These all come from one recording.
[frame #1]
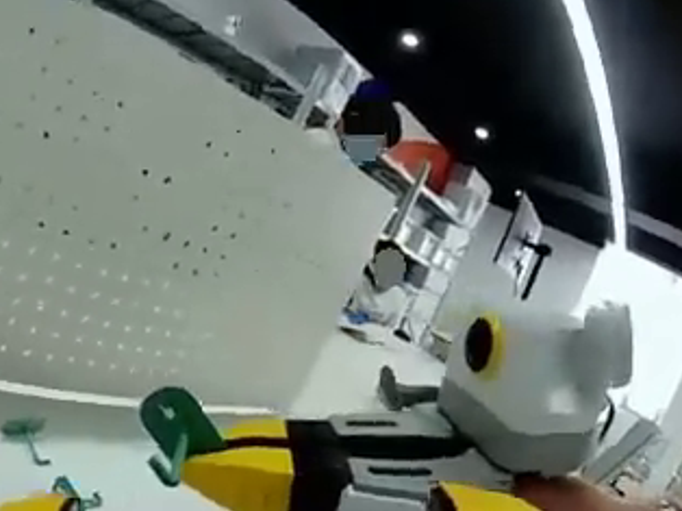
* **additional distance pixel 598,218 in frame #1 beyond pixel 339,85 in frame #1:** 7 feet.
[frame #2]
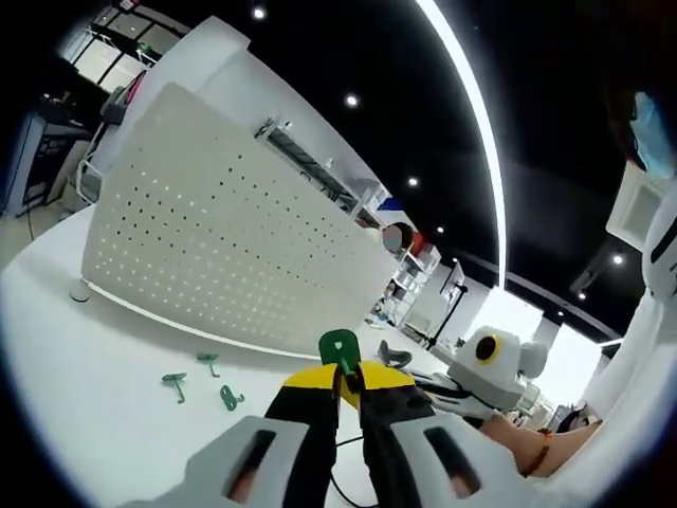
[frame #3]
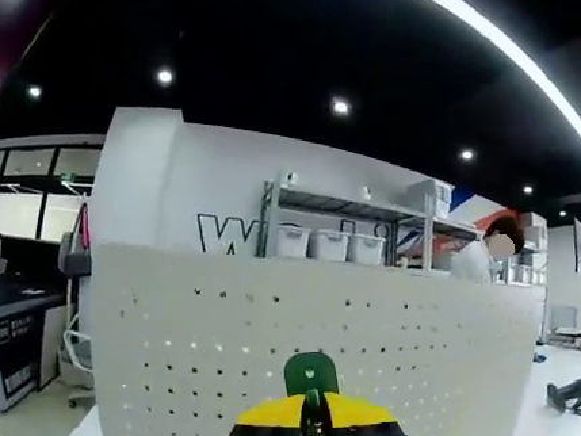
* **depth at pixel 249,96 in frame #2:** 7 feet.
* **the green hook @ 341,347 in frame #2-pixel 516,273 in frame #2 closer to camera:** The green hook @ 341,347 in frame #2.
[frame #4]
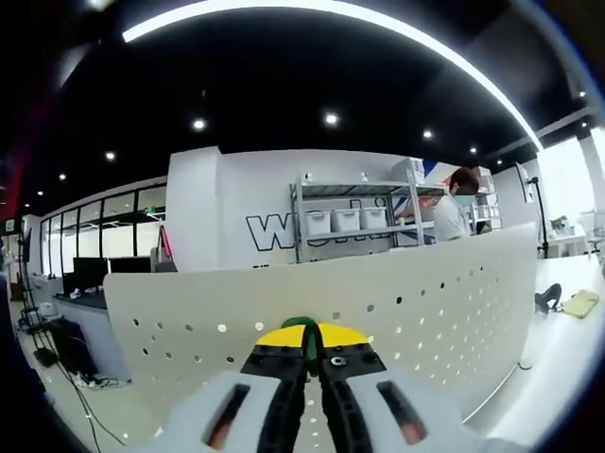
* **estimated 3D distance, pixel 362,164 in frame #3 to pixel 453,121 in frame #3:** 4 feet.
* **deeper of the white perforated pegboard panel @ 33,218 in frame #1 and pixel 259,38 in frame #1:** Pixel 259,38 in frame #1.
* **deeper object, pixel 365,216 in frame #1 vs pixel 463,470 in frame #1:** Pixel 365,216 in frame #1.
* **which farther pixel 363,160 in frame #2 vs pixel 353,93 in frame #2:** Pixel 363,160 in frame #2.
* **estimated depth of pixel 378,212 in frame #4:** 7 feet.
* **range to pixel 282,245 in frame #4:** 8 feet.
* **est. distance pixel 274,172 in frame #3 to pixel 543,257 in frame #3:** 15 feet.
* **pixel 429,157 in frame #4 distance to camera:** 11 feet.
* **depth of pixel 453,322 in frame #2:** 17 feet.
